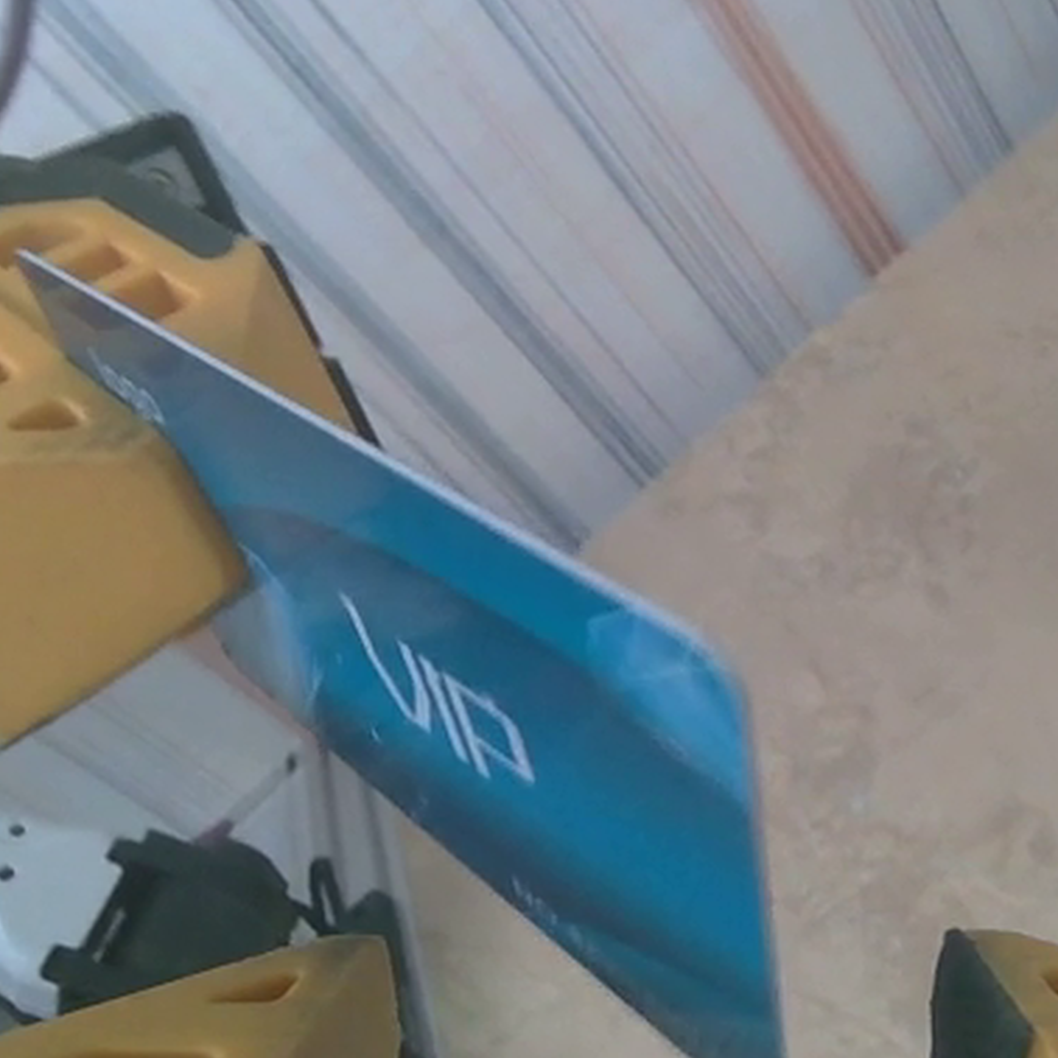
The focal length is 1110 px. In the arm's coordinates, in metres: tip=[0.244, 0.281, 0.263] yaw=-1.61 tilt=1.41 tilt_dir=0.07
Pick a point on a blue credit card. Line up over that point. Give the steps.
Blue credit card: pixel (477, 734)
Going straight down, the gripper lands at: (670, 984)
Offset right in the image ≈ 0.006 m, ignoring height (the point only appears left of the landing spot because of the viewpoint)
Offset up in the image ≈ 0.001 m
Image right, in the arm's axes = (cos(yaw), sin(yaw)) = (cos(-1.61), sin(-1.61)) = (-0.039, -0.999)
Image up, in the arm's axes = (-sin(yaw), cos(yaw)) = (0.999, -0.039)
Move = offset right × image right + offset up × image up = 0.006 × (-0.039, -0.999) + 0.001 × (0.999, -0.039) = (0.001, -0.006) m
New position = tip + move = (0.244, 0.281) + (0.001, -0.006) = (0.245, 0.275) m
Distance to move = √(0.001² + (-0.006)²) = 0.006 m
Lined up before the move (within 0.02 m)? 0.006 < 0.02, so yes
